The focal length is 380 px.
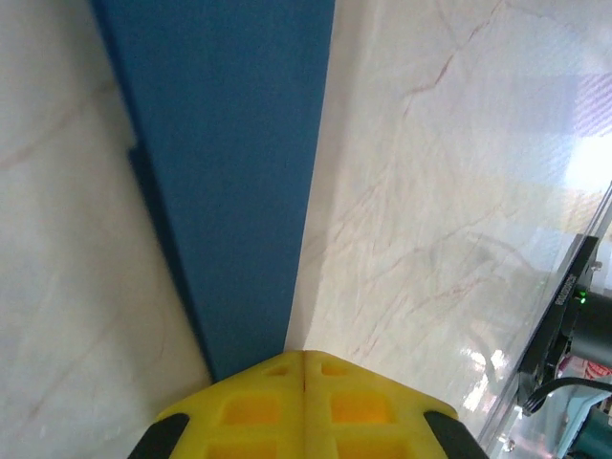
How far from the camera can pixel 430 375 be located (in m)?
0.164

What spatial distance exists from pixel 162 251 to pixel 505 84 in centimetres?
15.1

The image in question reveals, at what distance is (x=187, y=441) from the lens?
56 mm

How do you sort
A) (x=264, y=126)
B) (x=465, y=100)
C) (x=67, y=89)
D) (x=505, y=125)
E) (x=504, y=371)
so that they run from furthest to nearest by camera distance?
(x=504, y=371), (x=505, y=125), (x=465, y=100), (x=264, y=126), (x=67, y=89)

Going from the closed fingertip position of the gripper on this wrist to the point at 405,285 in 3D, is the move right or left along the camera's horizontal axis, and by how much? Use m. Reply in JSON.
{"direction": "right", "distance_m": 0.035}

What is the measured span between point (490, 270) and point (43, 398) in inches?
7.45

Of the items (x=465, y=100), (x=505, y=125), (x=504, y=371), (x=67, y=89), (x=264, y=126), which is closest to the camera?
(x=67, y=89)

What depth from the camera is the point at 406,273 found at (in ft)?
0.413

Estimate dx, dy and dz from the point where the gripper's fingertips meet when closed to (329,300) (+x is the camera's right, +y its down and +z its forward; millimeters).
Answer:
(7, -17, 6)

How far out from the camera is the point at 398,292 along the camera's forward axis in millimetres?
124

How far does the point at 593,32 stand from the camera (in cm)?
22.7

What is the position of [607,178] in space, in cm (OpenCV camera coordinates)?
(33.4, -5.7, 40.4)

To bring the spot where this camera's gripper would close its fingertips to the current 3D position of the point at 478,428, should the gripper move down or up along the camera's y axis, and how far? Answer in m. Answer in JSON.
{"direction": "down", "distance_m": 0.097}

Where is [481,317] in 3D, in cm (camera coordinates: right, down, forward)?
(9.6, 4.6, 19.8)

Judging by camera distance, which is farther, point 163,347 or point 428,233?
point 428,233

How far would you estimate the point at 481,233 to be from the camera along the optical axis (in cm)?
16.8

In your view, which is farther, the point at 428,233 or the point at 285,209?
the point at 428,233

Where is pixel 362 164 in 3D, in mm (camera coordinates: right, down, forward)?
(16, -17, 96)

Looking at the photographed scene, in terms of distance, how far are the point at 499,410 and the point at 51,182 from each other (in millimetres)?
329

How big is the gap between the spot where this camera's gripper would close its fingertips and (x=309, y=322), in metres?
0.012

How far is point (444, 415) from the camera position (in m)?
0.062

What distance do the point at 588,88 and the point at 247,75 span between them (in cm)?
28.5

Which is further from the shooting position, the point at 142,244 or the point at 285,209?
the point at 285,209

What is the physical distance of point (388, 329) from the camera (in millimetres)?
126

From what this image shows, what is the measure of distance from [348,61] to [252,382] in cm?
7.2

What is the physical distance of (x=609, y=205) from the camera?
1.533 feet

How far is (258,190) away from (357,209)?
34mm
